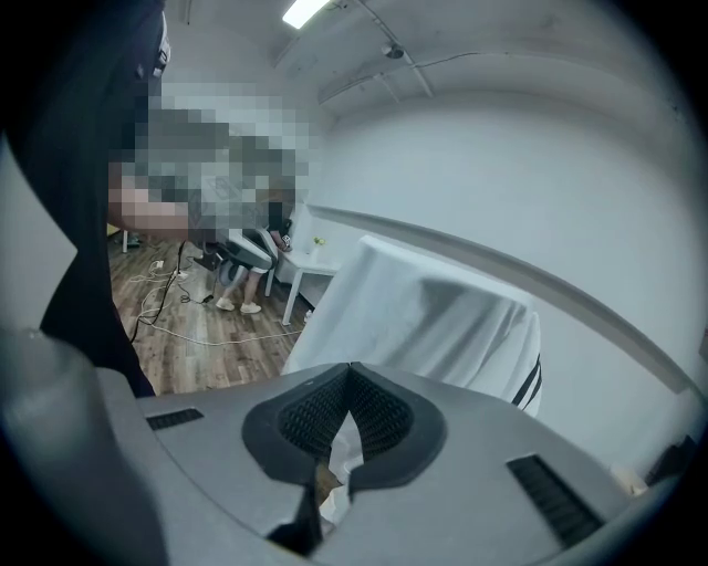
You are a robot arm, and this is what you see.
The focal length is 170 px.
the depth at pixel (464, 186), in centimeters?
103.2 centimeters
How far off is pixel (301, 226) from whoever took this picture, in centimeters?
255.1 centimeters
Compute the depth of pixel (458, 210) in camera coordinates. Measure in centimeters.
107.1 centimeters
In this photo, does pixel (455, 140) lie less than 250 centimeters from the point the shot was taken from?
yes
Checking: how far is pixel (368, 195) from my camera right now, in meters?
1.648 meters
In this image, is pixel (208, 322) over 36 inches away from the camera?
yes
